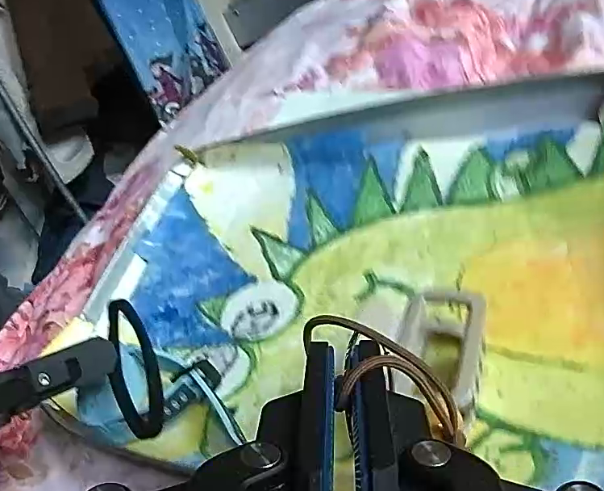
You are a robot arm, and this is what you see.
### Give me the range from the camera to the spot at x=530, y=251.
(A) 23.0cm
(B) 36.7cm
(A)

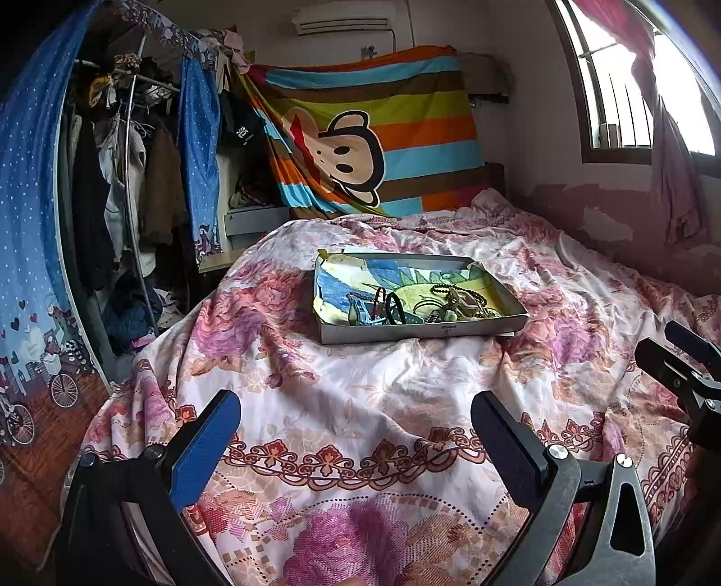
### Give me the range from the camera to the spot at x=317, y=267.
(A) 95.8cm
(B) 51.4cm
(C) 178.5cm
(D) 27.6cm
(B)

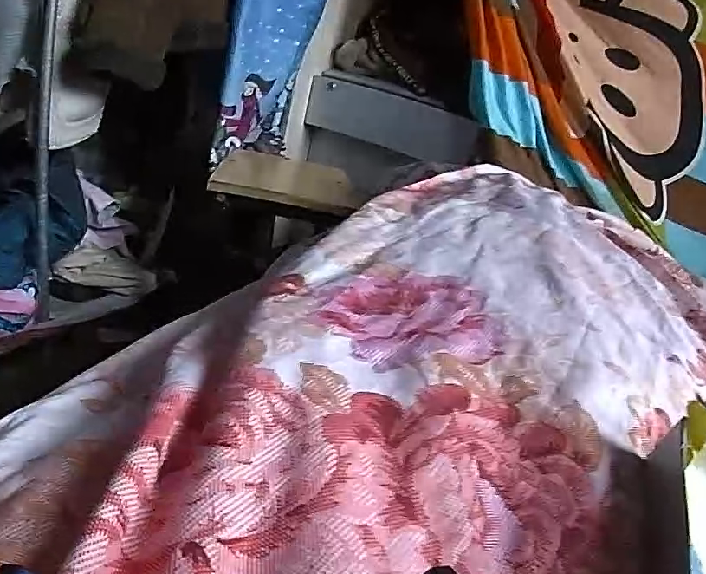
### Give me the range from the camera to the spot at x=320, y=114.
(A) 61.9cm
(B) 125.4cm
(B)

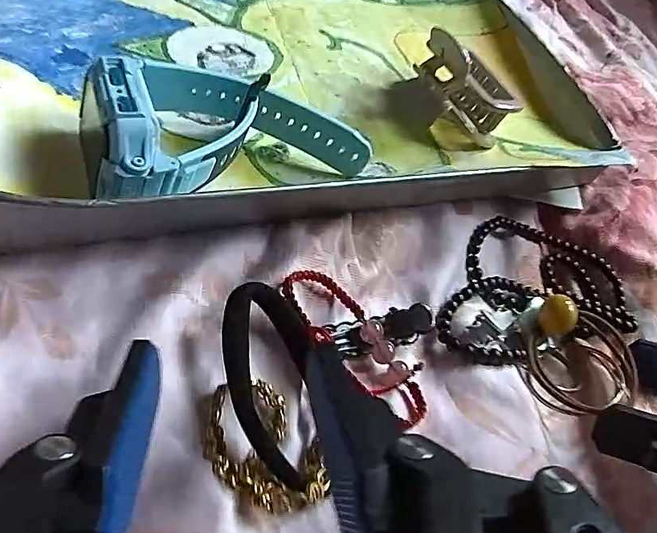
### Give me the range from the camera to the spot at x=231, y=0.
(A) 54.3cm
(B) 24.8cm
(B)

